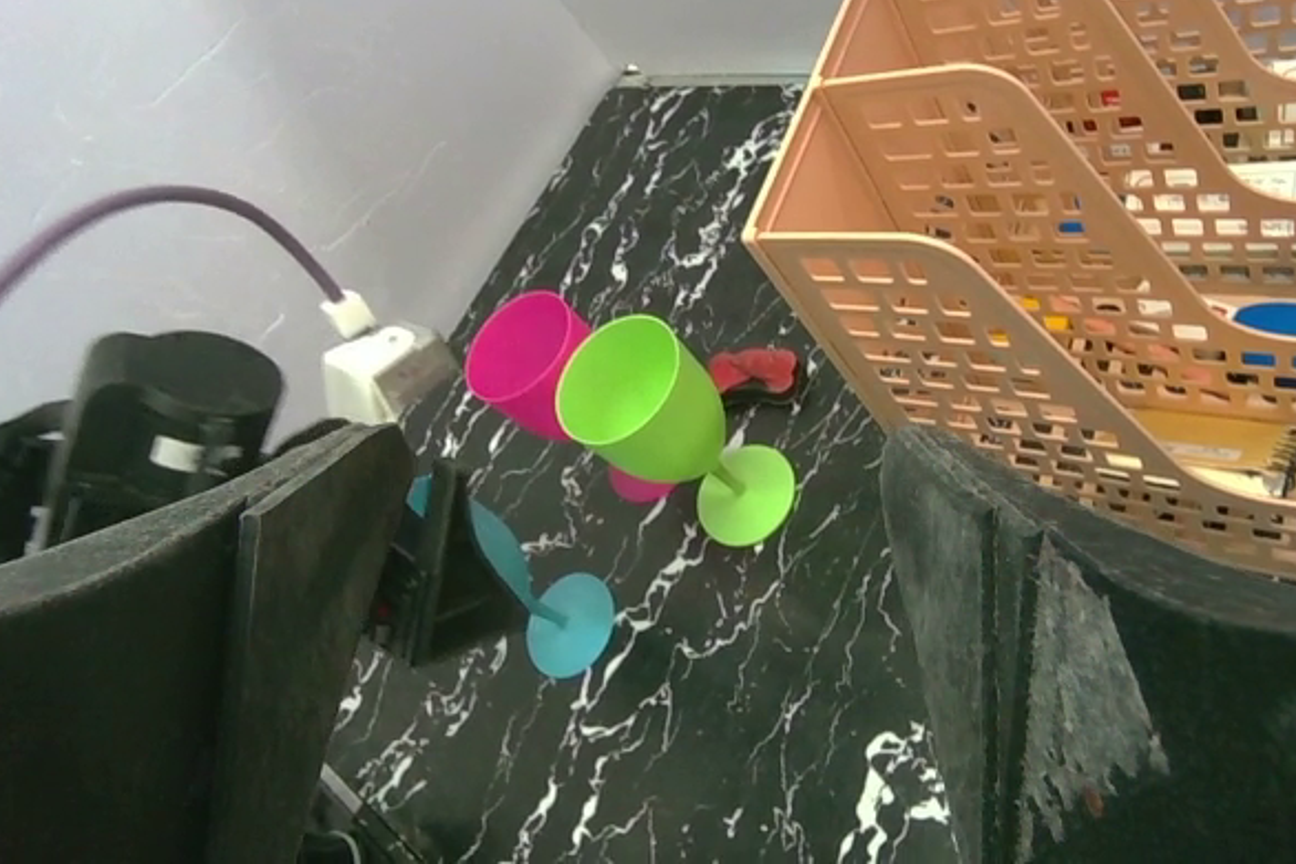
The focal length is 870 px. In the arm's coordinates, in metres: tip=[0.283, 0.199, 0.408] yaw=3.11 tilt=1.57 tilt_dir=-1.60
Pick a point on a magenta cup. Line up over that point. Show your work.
Magenta cup: at (518, 354)
Spot straight below the gripper: (1073, 818)
Gap right in the image ≈ -0.251 m
Gap up in the image ≈ 0.284 m
Image right, in the arm's axes = (cos(yaw), sin(yaw)) = (cos(3.11), sin(3.11)) = (-1.000, 0.032)
Image up, in the arm's axes = (-sin(yaw), cos(yaw)) = (-0.032, -1.000)
Move = gap right × image right + gap up × image up = -0.251 × (-1.000, 0.032) + 0.284 × (-0.032, -1.000) = (0.242, -0.292) m
Goal = tip + move = (0.283, 0.199) + (0.242, -0.292) = (0.525, -0.093) m
Length of the move = √(0.242² + (-0.292)²) = 0.379 m
Lined up to begin with (within 0.02 m)? 0.379 ≥ 0.02, so no
